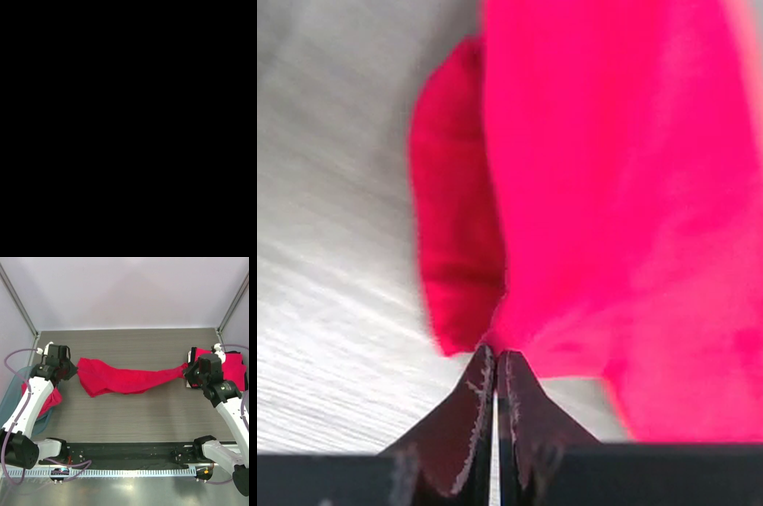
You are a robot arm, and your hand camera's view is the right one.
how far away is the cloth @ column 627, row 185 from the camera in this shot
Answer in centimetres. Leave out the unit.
29.4
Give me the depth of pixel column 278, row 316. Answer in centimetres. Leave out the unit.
26.5
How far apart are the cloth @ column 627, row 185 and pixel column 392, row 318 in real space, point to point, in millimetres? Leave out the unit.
137
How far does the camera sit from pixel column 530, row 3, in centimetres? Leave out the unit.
26.3
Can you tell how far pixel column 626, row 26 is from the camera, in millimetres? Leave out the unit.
278
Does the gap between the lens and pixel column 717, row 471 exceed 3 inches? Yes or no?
No
